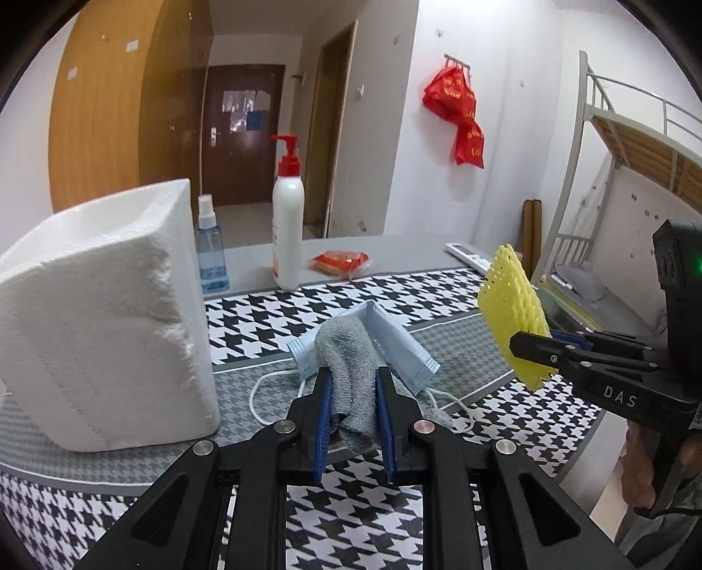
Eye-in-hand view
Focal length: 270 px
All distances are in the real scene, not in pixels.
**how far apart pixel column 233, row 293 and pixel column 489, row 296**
30 centimeters

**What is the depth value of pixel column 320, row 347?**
12 centimeters

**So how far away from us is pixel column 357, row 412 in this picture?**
10 centimeters

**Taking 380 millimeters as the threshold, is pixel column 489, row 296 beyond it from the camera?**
nope

